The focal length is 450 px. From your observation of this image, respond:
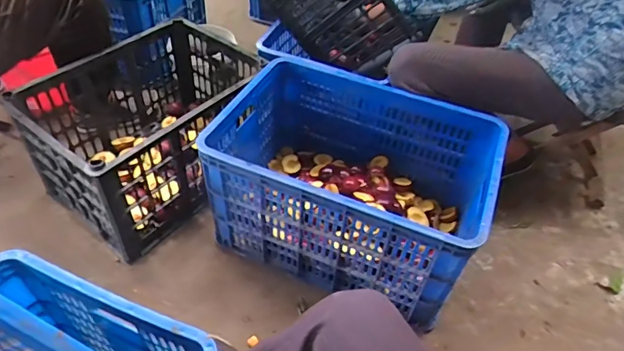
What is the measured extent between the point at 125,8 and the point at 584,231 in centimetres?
136.1

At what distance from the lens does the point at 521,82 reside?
1.033 meters

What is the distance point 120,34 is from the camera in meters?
1.278

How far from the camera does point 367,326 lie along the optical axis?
1.454 ft

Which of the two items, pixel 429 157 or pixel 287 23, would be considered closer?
pixel 429 157

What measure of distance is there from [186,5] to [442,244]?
1.162 meters

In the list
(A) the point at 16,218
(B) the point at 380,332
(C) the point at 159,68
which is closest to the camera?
(B) the point at 380,332

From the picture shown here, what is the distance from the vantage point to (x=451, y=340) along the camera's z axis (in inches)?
36.03

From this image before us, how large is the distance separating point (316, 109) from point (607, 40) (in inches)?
25.82

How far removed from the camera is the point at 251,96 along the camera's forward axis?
39.05 inches

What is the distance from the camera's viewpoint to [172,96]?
1282 mm

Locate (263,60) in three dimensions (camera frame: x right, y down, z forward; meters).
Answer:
(-0.117, -0.275, 1.072)

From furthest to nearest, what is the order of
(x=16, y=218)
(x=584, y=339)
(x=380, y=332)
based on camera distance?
(x=16, y=218) > (x=584, y=339) > (x=380, y=332)

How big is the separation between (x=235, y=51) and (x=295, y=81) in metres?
0.184

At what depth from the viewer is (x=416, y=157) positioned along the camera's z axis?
1.086 metres

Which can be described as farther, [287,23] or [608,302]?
[287,23]

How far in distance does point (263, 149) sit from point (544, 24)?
73.4cm

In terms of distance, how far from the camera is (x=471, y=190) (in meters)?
0.959

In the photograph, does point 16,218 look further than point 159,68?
No

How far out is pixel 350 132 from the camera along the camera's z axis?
1.124m

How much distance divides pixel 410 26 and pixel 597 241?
0.694 meters

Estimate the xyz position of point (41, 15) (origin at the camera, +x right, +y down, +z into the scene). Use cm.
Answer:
(-59.3, -35.0, 97.9)

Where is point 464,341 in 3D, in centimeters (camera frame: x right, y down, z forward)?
(31.1, 33.9, 91.0)
